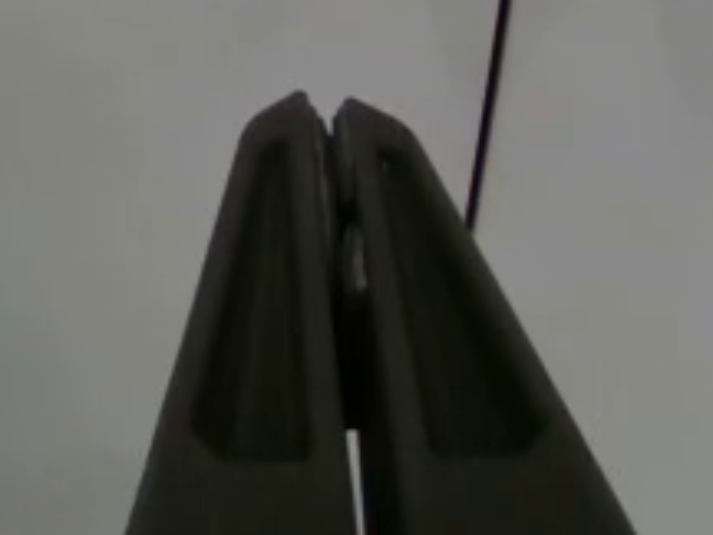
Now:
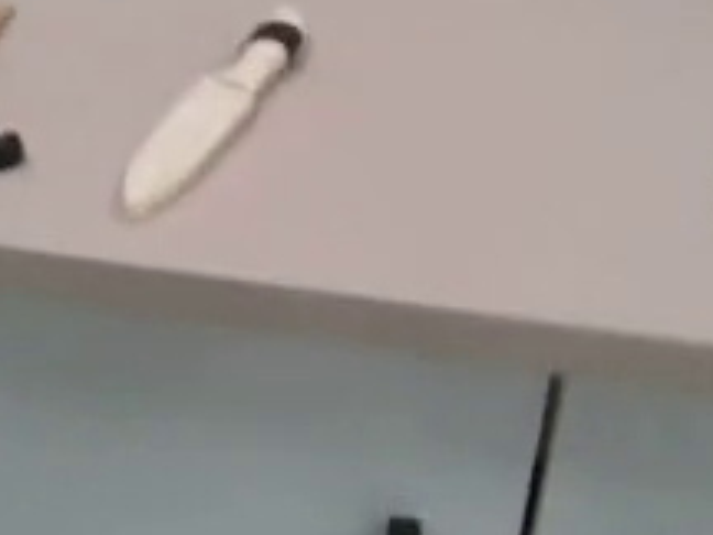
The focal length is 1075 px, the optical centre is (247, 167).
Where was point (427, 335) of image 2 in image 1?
out of view
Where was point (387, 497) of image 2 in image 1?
out of view
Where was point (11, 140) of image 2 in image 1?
out of view
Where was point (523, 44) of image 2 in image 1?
out of view
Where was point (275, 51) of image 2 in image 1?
out of view
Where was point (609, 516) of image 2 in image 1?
out of view
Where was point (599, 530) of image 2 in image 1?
out of view
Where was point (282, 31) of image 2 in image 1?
out of view
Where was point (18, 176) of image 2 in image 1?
out of view
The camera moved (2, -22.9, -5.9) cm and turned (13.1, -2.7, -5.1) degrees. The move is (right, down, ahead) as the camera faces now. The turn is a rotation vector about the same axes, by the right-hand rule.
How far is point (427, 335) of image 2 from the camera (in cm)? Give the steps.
In image 1: out of view, so can't triangulate
Depth ≈ 32.1 cm
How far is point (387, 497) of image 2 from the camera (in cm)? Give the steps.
In image 1: out of view, so can't triangulate
Depth ≈ 37.3 cm
